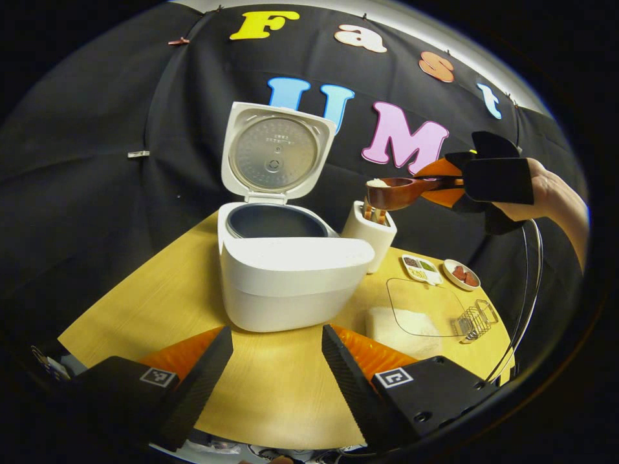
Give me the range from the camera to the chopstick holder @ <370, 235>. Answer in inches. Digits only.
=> 20.5
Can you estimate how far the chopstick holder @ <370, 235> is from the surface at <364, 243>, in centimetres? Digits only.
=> 22.2
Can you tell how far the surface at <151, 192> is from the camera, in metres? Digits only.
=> 0.668
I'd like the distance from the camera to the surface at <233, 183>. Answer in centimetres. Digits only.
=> 42.3
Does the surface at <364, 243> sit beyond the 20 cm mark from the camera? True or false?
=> True.
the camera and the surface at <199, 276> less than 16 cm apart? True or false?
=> False.
